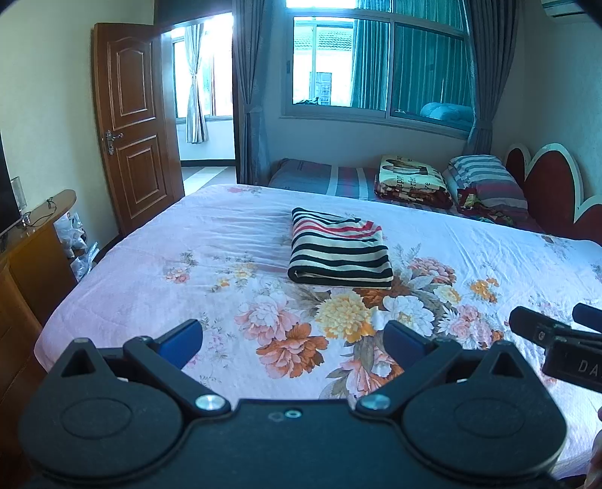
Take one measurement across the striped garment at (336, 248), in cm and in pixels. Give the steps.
Real size ~ 21.2 cm
Opposite edges: (291, 245), (388, 252)
Apparent size = sqrt((388 - 291)**2 + (252 - 245)**2) = 97 px
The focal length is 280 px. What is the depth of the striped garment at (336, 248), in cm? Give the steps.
Distance from the camera = focal length * real size / apparent size = 280 * 21.2 / 97 = 61.2 cm
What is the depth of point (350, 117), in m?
2.06
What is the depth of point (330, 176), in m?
1.98
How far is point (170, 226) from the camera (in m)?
0.74
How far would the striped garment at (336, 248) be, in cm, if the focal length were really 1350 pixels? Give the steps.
Distance from the camera = focal length * real size / apparent size = 1350 * 21.2 / 97 = 295.1 cm
